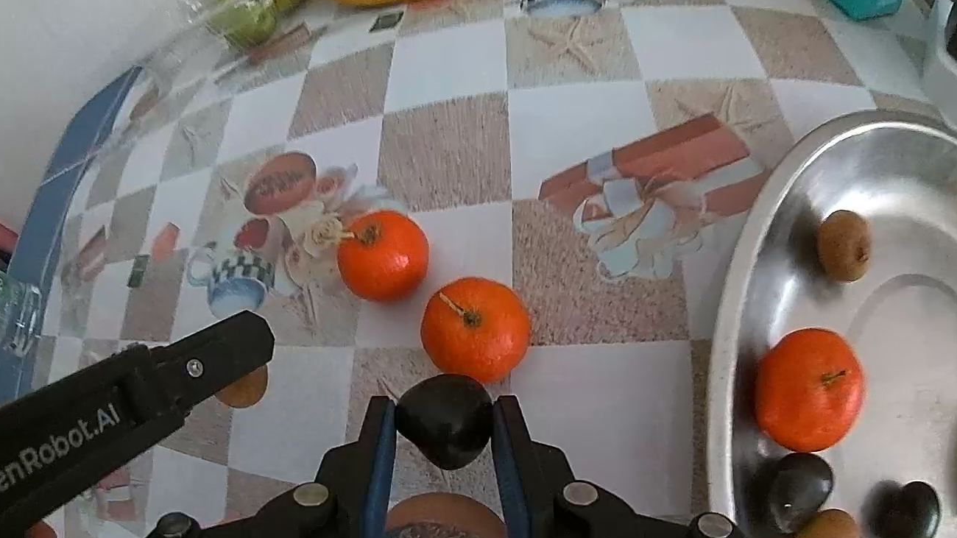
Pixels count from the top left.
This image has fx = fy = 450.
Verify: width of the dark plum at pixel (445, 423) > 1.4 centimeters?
Yes.
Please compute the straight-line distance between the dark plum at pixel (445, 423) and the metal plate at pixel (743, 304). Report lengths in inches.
About 3.7 inches apart.
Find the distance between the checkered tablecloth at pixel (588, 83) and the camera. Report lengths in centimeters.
It's roughly 18.8 centimeters from the lens.
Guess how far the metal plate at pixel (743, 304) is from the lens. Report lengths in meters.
Around 0.110 meters.
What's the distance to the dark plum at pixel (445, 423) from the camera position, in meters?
0.115 meters from the camera.
